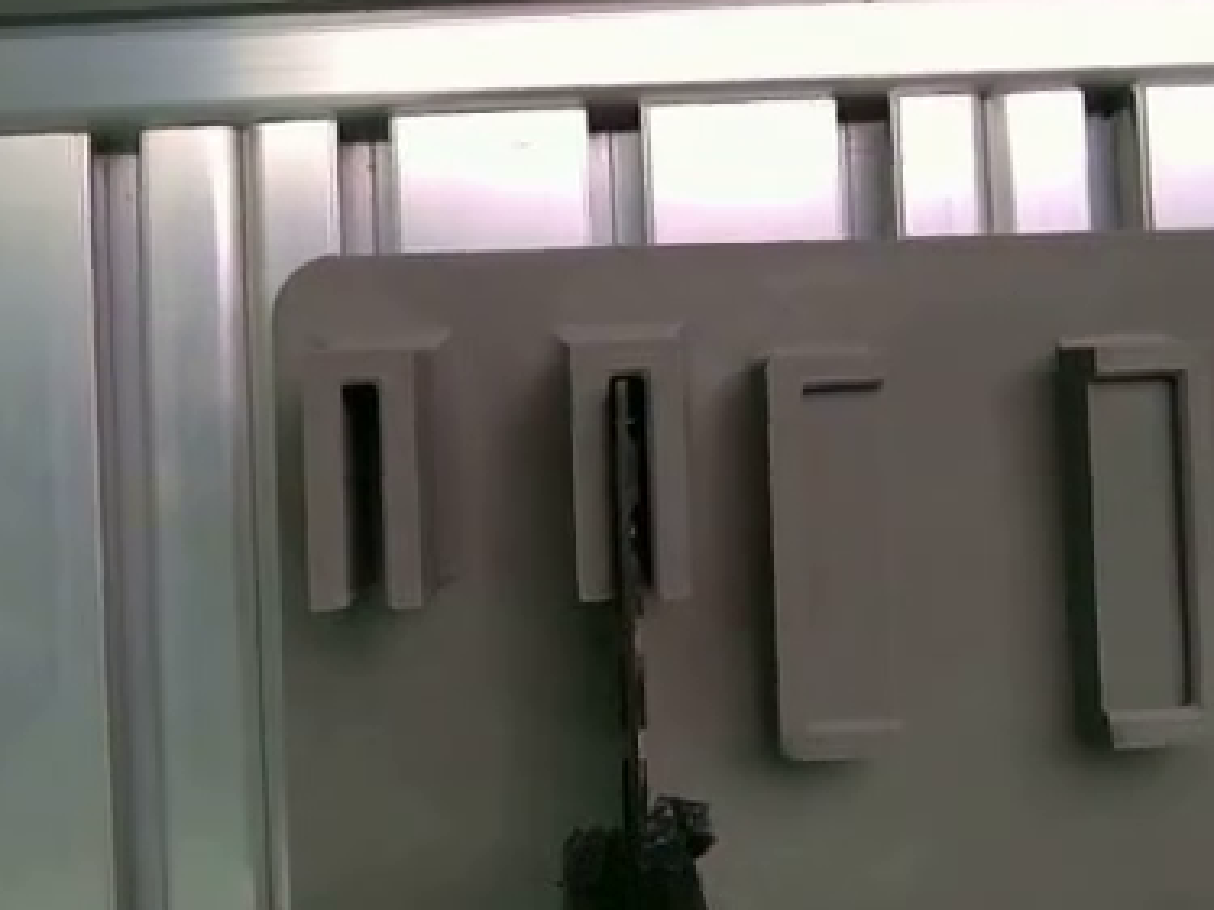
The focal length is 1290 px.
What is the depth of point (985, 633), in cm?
19.5
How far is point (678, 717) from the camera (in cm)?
19.6
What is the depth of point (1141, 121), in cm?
20.5
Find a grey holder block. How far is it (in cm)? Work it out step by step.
Location: (1137, 393)
Endpoints: (1134, 339), (1155, 747)
Apparent size = √((1155 - 1134)² + (747 - 339)²) = 409 px
Real size ≈ 5.9 cm
Depth = focal length × real size / apparent size = 1290 × 5.9 / 409 = 18.6 cm
